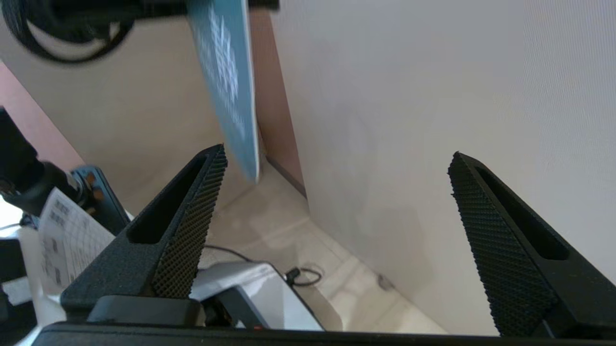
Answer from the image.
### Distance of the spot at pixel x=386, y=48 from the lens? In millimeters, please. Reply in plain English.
The spot at pixel x=386, y=48 sits 367 mm from the camera.

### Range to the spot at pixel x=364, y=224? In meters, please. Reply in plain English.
From where the picture was taken, the spot at pixel x=364, y=224 is about 0.763 m away.

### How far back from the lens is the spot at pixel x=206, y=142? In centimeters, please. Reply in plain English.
The spot at pixel x=206, y=142 appears at a camera distance of 92.1 cm.

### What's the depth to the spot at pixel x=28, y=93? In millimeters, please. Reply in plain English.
Looking through the camera, the spot at pixel x=28, y=93 is about 577 mm away.

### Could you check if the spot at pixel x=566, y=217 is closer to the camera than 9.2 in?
no

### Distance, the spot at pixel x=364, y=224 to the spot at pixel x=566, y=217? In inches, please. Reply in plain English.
The Euclidean distance from the spot at pixel x=364, y=224 to the spot at pixel x=566, y=217 measures 18.2 in.

